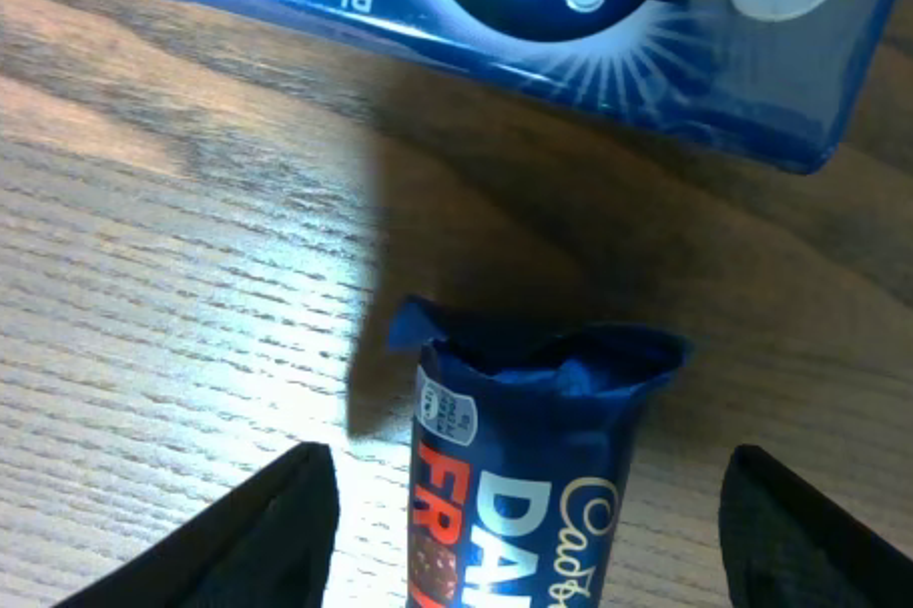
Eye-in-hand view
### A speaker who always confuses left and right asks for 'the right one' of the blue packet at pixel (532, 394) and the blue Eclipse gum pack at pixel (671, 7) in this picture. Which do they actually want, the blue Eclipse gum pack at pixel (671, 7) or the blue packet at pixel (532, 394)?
The blue packet

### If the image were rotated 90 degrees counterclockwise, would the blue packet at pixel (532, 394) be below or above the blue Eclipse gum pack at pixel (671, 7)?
Below

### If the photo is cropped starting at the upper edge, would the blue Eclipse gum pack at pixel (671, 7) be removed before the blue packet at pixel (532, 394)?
Yes

